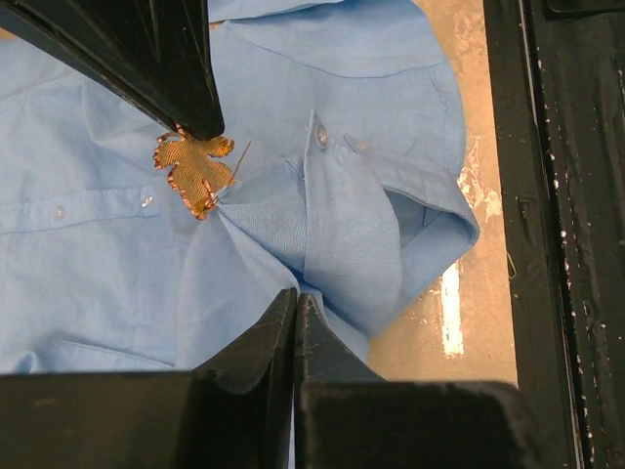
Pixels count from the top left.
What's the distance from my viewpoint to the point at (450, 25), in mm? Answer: 357mm
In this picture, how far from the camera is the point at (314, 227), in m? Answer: 0.154m
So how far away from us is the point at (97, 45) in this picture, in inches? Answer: 4.5in
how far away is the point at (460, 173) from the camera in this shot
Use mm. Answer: 317mm
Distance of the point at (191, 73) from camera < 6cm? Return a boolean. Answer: false
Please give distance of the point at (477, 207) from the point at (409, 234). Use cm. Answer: 7.7cm
